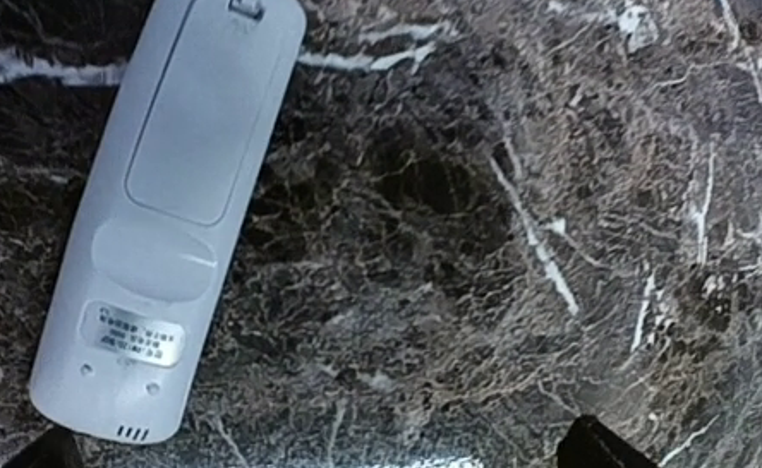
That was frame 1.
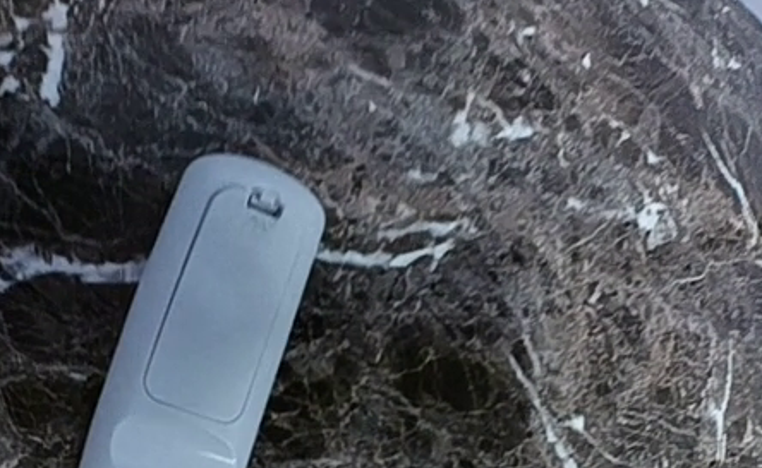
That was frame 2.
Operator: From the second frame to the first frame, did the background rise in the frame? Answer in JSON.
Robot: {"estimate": "yes"}
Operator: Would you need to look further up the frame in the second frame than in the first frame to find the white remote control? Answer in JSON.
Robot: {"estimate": "no"}
